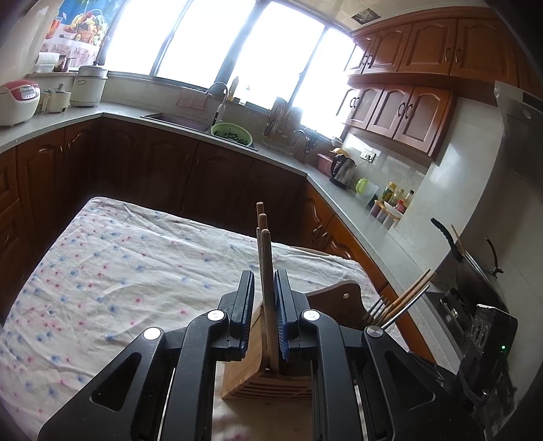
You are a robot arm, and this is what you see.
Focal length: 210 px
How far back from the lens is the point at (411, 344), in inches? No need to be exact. 16 inches or so.
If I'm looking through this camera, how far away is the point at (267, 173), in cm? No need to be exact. 129 centimeters, roughly.
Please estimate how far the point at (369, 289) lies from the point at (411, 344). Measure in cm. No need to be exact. The distance is about 22 centimeters.
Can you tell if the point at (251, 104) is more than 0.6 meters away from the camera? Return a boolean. true
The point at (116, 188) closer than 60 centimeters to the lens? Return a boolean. false
